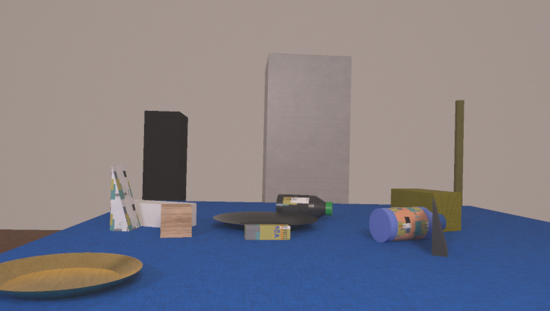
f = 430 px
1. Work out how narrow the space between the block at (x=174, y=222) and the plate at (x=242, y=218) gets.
About 0.05m.
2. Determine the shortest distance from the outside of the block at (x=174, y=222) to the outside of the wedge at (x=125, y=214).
About 0.06m.
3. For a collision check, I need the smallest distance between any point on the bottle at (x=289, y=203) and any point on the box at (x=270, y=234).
About 0.20m.
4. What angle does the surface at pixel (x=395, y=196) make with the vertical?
About 0 deg.
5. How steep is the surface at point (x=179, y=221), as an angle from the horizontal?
About 90 deg.
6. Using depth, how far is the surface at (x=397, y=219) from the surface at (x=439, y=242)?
About 0.09m.
